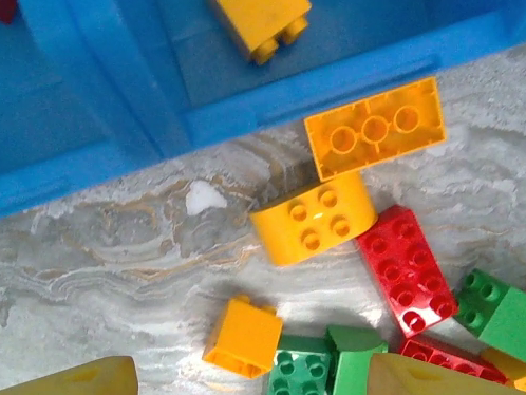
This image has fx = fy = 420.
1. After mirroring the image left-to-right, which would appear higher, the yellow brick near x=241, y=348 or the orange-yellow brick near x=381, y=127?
the orange-yellow brick
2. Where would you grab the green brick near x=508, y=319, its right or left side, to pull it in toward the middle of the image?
left
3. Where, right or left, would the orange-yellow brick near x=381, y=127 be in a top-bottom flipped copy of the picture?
right
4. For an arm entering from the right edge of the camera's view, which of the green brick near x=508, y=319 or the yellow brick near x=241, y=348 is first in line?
the green brick
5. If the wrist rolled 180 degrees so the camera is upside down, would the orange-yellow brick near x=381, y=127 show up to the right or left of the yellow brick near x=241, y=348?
left
